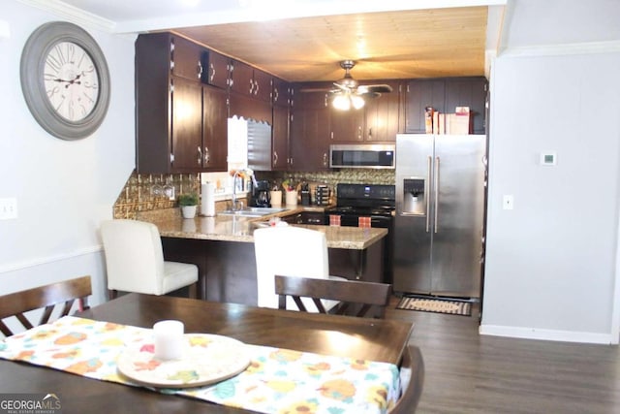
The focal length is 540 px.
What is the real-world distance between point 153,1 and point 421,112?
339cm

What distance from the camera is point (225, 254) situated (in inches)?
154

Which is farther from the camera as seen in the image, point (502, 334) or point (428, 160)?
point (428, 160)

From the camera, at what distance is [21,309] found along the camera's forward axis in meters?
1.98

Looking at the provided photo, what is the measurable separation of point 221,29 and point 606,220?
10.5 feet

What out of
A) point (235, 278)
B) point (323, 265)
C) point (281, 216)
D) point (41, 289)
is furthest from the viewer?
point (281, 216)

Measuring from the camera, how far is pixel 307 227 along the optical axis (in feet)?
13.3

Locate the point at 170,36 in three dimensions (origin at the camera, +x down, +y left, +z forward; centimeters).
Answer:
(-124, 102, 392)

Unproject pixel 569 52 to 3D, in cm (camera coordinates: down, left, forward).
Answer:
(-116, -195, 404)

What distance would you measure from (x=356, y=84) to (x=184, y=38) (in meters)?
1.74

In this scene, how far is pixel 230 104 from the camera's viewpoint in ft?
15.8

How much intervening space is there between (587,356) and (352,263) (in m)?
1.83

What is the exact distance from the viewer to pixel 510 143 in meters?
4.19

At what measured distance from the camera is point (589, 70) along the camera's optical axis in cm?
401

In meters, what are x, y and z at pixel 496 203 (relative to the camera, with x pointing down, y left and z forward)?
(-0.03, -1.47, 4.24)

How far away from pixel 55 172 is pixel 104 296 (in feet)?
3.34

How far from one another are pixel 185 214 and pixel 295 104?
2241 millimetres

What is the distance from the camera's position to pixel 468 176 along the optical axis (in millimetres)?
5348

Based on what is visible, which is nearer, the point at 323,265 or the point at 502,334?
the point at 323,265

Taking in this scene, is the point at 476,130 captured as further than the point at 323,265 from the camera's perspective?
Yes

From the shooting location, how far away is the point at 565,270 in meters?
4.16

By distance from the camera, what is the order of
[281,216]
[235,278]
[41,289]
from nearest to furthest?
[41,289]
[235,278]
[281,216]

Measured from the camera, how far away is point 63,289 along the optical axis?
7.00 feet
